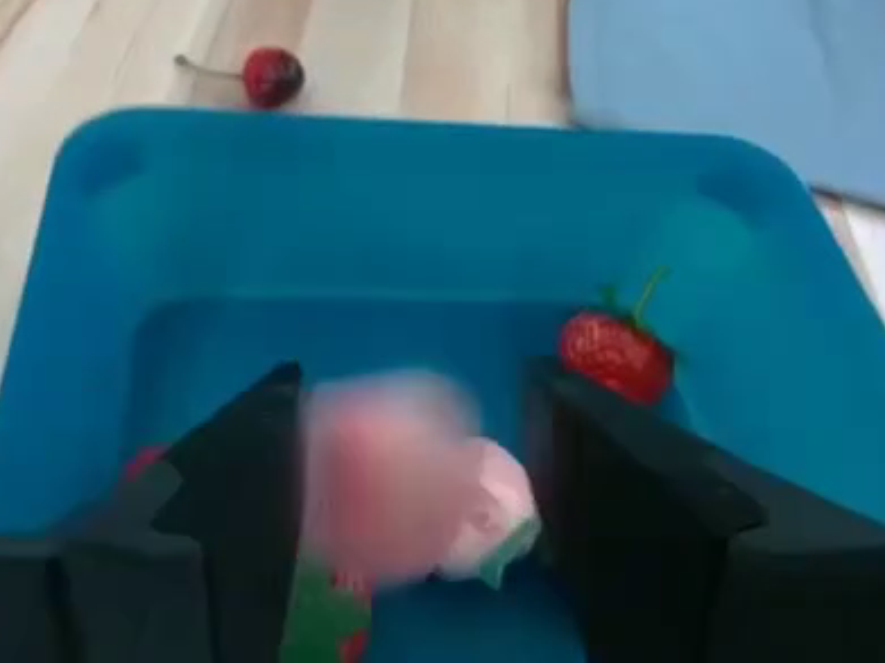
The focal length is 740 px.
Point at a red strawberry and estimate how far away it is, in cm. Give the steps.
Position in the image: (616, 351)
Endpoints: (559, 346), (653, 336)
Span in pixels = √((653 - 559)² + (346 - 336)²) = 95 px
Physical span ≈ 2.5 cm
Distance = focal length × physical span / span in pixels = 740 × 2.5 / 95 = 19.5 cm
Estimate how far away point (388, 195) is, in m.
0.205
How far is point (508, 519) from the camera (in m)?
0.166
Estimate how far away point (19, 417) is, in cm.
13.5
